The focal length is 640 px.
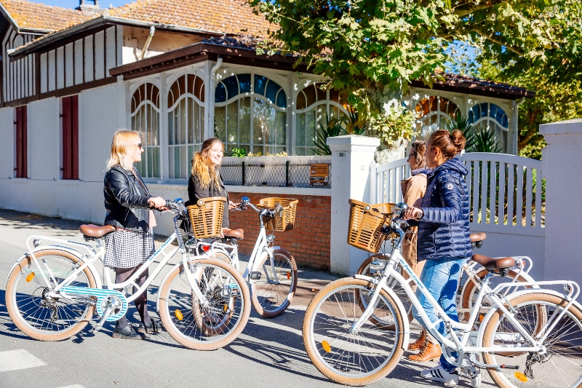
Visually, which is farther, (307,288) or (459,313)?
(307,288)

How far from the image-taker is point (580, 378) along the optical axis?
14.2 ft

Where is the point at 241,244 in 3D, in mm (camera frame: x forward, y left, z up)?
(11344, 890, -909)

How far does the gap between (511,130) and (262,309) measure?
15.2 meters

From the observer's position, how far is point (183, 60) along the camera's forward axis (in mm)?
13211

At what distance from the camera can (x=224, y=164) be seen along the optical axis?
12.4m

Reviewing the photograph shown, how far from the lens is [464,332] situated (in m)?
4.45

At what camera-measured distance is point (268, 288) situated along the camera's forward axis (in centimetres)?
641

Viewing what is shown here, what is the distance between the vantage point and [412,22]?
359 inches

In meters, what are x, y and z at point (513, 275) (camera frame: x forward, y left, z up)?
(5.18, -1.81, -0.66)

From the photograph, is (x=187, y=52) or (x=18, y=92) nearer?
(x=187, y=52)

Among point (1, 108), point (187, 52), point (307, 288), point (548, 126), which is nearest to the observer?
point (548, 126)

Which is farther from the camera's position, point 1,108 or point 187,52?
point 1,108

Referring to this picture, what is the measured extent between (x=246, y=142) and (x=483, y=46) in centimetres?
545

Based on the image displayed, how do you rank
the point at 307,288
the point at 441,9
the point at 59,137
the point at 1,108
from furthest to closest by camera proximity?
1. the point at 1,108
2. the point at 59,137
3. the point at 441,9
4. the point at 307,288

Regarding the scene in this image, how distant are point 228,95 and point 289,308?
757cm

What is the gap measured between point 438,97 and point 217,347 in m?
13.9

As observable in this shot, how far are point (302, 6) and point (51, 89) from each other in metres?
12.2

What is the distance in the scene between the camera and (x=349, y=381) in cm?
453

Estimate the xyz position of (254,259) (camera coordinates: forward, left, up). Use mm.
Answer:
(6199, 358, -639)

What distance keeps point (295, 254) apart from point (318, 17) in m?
3.91

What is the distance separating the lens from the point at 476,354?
434 centimetres

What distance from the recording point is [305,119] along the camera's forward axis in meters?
15.4
